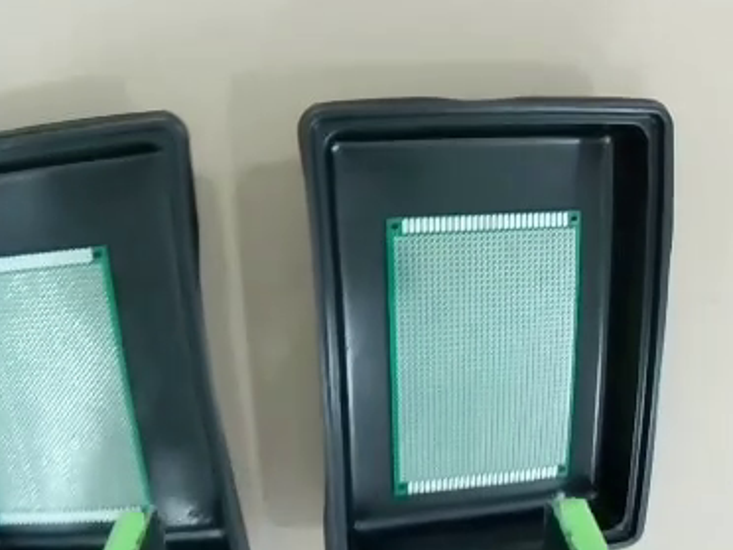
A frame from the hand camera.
**Is the gap between the camera and the inner tray at (483,351) smaller than 6 inches? (Y/N)**
N

**Is the gap between the camera and the point at (495,101) smaller than 13 inches? (Y/N)**
Y

**Is the gap between the camera and the point at (706,91) smaller than 26 inches? (Y/N)**
Y

